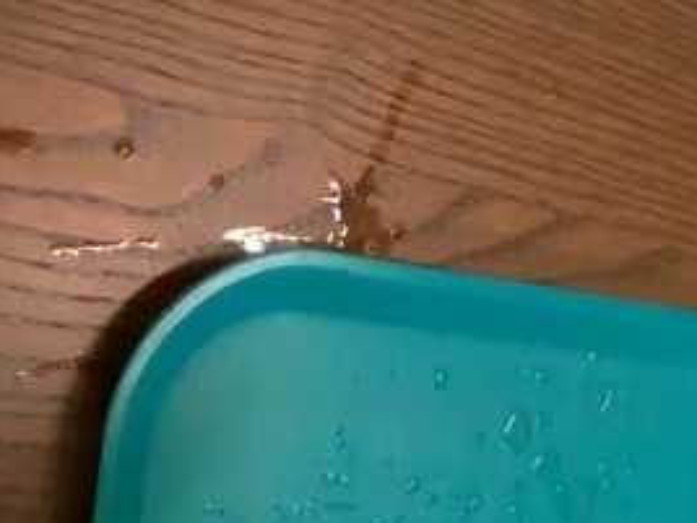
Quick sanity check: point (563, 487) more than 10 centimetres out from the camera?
Yes.

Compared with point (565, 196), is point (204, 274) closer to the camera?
Yes.

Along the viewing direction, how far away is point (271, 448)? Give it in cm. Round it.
21 centimetres.

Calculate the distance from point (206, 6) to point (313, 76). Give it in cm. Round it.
3 centimetres.

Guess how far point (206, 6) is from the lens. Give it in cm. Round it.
21 centimetres.

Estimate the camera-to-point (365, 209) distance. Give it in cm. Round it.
23 centimetres.

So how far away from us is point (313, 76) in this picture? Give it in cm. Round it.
22 centimetres.

